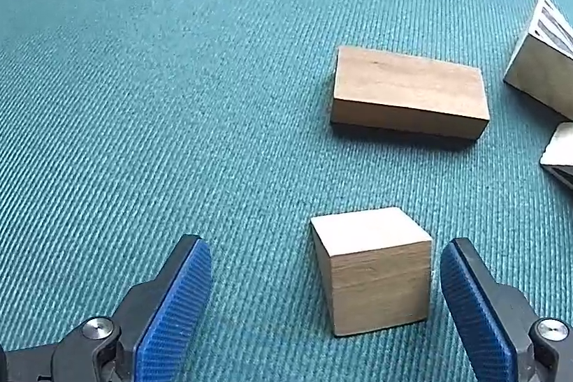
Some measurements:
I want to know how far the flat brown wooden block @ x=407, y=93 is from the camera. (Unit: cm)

It's roughly 15.4 cm from the lens.

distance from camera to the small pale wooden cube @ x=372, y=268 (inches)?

It's roughly 4.4 in from the lens.

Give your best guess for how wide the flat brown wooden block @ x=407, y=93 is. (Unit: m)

About 0.031 m.

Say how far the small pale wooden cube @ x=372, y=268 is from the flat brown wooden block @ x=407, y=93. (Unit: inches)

Around 2.7 in, point to point.

